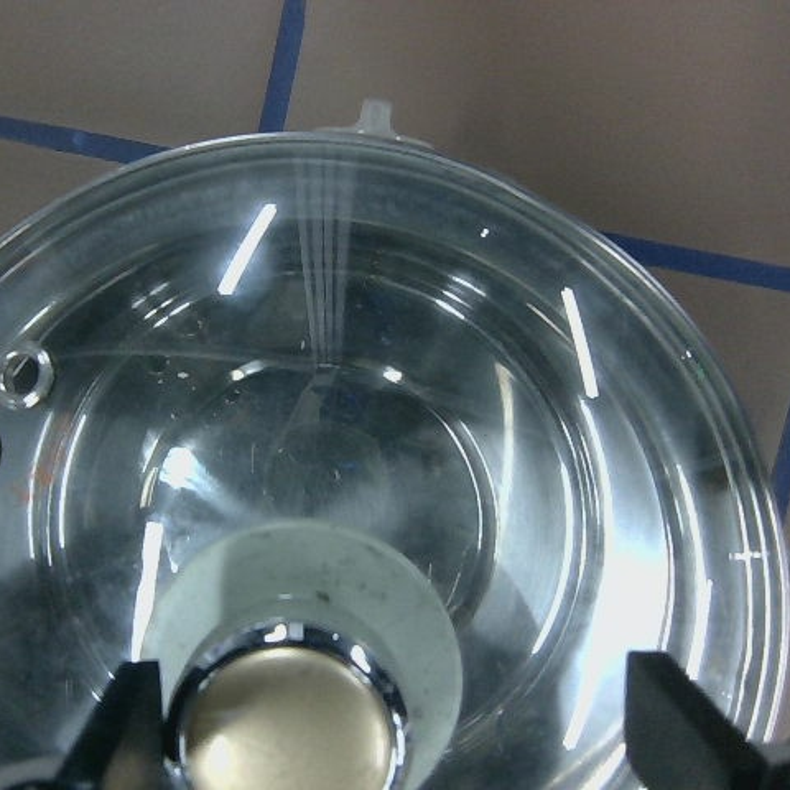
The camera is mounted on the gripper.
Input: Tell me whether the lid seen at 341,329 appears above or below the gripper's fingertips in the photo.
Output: Above.
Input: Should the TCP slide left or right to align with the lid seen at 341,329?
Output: Left.
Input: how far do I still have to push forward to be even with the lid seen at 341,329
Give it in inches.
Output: 3.0 inches.
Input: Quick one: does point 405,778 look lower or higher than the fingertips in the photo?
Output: Lower.
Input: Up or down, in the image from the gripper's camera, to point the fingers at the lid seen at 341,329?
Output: Up.
